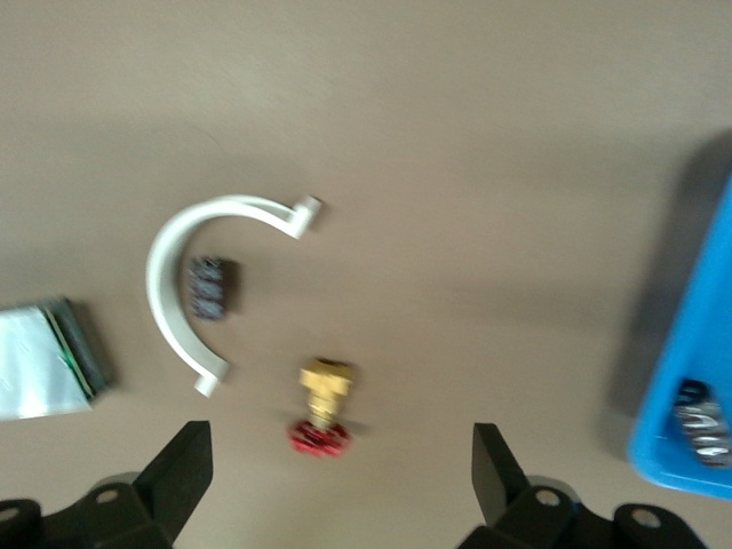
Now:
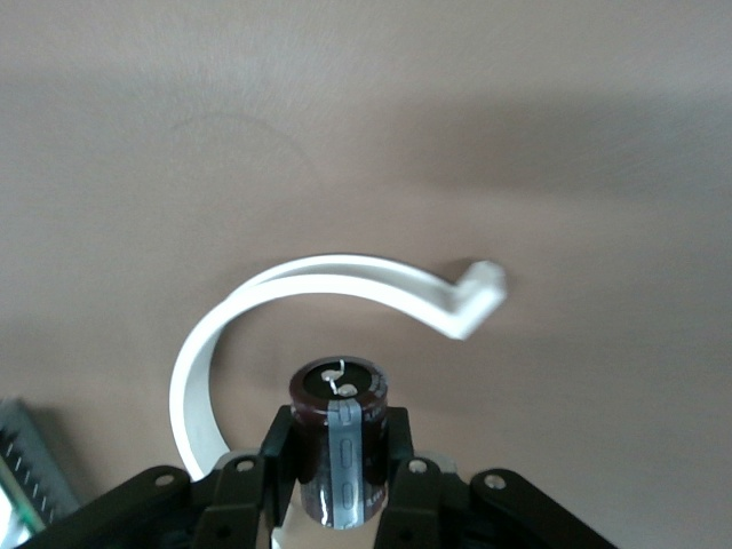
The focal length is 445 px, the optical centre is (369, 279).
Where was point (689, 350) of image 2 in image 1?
[427, 245]
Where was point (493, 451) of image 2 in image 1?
[335, 315]
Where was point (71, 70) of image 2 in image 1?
[95, 101]
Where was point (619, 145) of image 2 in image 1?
[368, 132]
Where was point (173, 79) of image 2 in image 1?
[147, 104]
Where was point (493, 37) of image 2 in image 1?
[299, 80]
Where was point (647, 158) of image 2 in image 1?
[383, 138]
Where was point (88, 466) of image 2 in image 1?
[104, 340]
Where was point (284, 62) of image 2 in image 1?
[201, 95]
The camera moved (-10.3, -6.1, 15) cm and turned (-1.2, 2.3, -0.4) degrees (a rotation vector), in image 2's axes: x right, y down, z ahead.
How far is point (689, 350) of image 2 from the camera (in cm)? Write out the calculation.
Same point in image 1: (427, 245)
Lens distortion: small
Without the rotation = (427, 245) rotated by (1.2, -2.3, 0.4) degrees = (409, 236)
Disparity in x = 409 − 689 = -280 px
Pixels from centre = 409 − 369 = 40 px
Depth = (focal length × move right − pixels from centre × move ahead) ÷ disparity = (445 × (-10.3) − 40 × 15) ÷ (-280) = (-4583.5 − 600) ÷ (-280) = -5183.5 ÷ (-280) = 18.5 cm
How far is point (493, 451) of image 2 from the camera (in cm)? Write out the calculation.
Same point in image 1: (335, 315)
Lens distortion: small
Without the rotation = (335, 315) rotated by (1.2, -2.3, 0.4) degrees = (317, 305)
Disparity in x = 317 − 493 = -176 px
Pixels from centre = 317 − 369 = -52 px
Depth = (focal length × move right − pixels from centre × move ahead) ÷ disparity = (445 × (-10.3) − (-52) × 15) ÷ (-176) = (-4583.5 − (-780)) ÷ (-176) = -3803.5 ÷ (-176) = 21.6 cm
